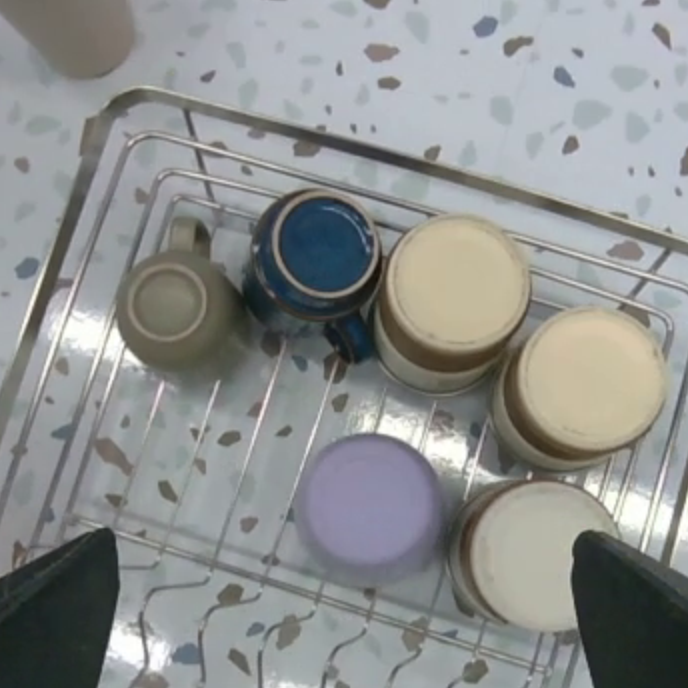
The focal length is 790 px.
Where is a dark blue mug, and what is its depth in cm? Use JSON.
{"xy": [315, 273], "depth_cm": 35.9}
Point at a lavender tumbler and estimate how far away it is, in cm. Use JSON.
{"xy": [367, 505], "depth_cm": 32.0}
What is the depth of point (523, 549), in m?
0.34
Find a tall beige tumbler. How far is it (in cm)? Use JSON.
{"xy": [69, 9], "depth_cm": 41.2}
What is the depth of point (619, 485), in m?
0.45
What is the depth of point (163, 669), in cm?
45.3
